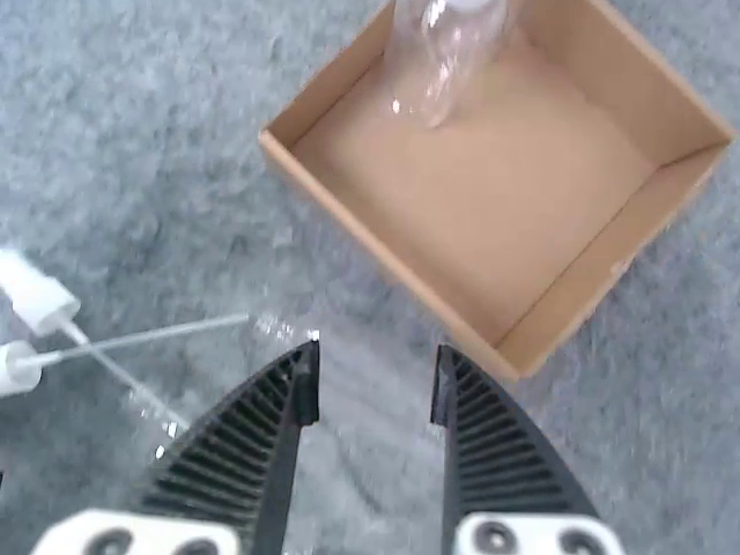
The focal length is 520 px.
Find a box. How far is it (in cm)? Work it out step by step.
Pixel: (382, 260)
Endpoints: (383, 265), (628, 23)
Size in pixels = √((628 − 383)² + (265 − 23)²) = 344 px
Real size ≈ 16.4 cm
Distance from the camera = focal length × real size ÷ size in pixels = 520 × 16.4 ÷ 344 = 24.8 cm
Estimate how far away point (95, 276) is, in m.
0.263
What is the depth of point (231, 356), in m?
0.266
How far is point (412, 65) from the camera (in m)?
0.282
